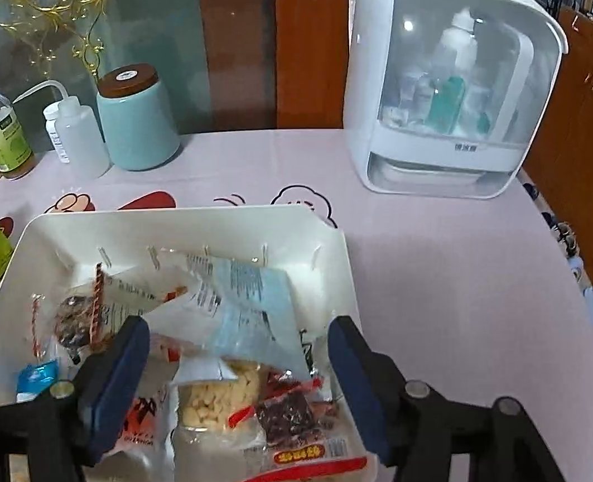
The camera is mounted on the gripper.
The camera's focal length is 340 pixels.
Where along the depth axis is point x=289, y=140, counting from the camera?
(A) 0.125m (B) 0.255m (C) 0.521m (D) 1.066m
=> (C) 0.521m
In terms of depth, which comes first from the camera: point x=43, y=335 or point x=391, y=460?
(A) point x=43, y=335 (B) point x=391, y=460
=> (B) point x=391, y=460
Give the depth of the large light-blue pouch seen at x=243, y=305 relative to the camera.
(A) 0.647m (B) 0.251m (C) 0.403m
=> (B) 0.251m
